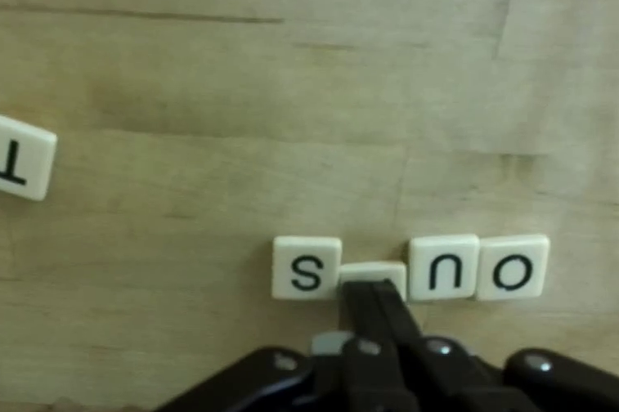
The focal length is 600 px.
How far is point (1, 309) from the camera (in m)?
0.18
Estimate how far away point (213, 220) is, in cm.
16.4
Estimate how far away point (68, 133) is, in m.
0.15
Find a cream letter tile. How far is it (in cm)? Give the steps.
Location: (381, 270)
Edges: (342, 264), (406, 282)
Size in pixels = √((406 - 342)² + (282 - 264)²) = 66 px
Physical size ≈ 1.9 cm
Depth = focal length · physical size / size in pixels = 600 · 1.9 / 66 = 17.3 cm
